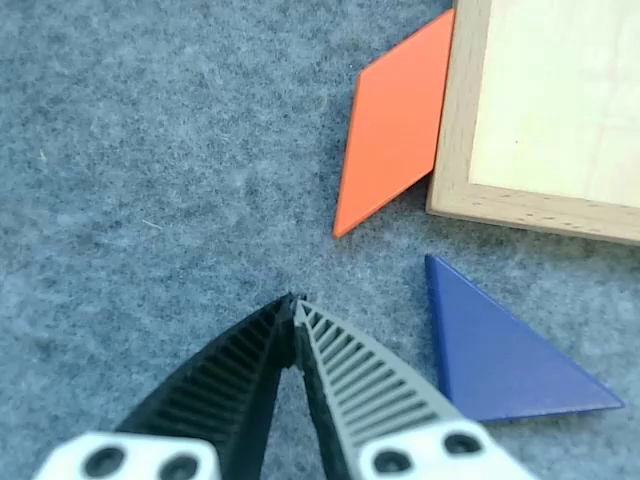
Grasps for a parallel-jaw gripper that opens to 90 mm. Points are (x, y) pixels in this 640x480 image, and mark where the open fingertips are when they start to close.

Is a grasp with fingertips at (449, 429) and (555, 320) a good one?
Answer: Yes

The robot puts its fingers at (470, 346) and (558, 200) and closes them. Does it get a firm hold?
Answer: No

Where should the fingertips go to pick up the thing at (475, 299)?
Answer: [[434, 437], [546, 292]]

